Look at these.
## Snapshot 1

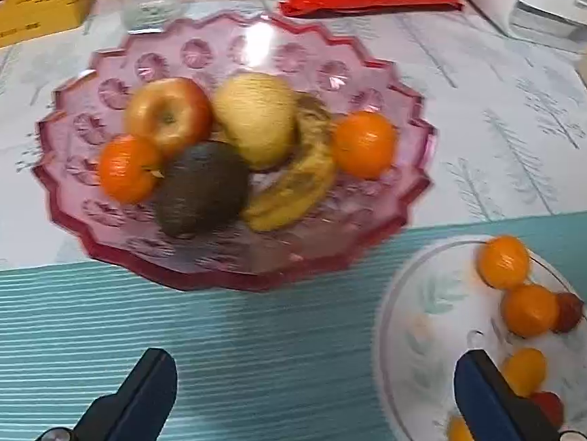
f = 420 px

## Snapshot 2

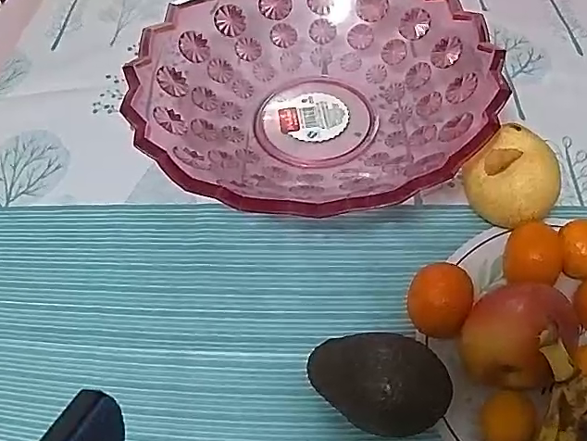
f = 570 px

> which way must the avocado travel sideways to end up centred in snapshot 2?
left
